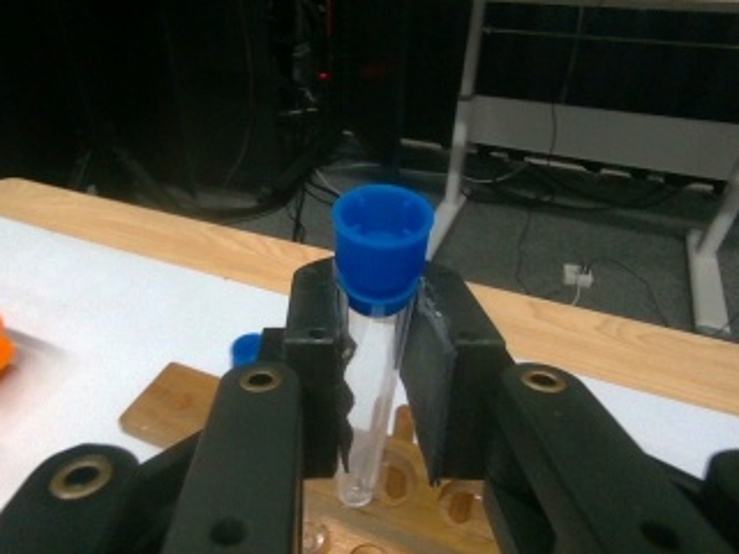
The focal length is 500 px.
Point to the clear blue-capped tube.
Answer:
(377, 347)

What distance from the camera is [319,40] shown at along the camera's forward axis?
6.381 feet

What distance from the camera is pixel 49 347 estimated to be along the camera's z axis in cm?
33.3

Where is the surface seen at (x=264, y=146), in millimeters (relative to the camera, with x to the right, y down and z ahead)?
(-337, -416, 1572)

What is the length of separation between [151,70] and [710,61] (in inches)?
65.38

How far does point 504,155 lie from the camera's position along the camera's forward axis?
2.092m

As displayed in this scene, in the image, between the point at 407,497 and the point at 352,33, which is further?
the point at 352,33

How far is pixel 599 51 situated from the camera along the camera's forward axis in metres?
1.646

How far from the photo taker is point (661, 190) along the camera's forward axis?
1.917 m

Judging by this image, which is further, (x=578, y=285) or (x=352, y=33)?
(x=352, y=33)

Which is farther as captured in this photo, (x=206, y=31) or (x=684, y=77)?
(x=684, y=77)

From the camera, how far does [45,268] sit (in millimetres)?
405

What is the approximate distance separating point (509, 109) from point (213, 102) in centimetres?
88.3

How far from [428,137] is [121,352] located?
1.984 metres

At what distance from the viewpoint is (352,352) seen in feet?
0.278

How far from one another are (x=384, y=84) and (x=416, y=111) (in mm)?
475

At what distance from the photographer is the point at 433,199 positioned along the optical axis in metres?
1.851

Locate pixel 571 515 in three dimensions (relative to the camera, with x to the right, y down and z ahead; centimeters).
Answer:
(2.0, 2.4, 5.1)
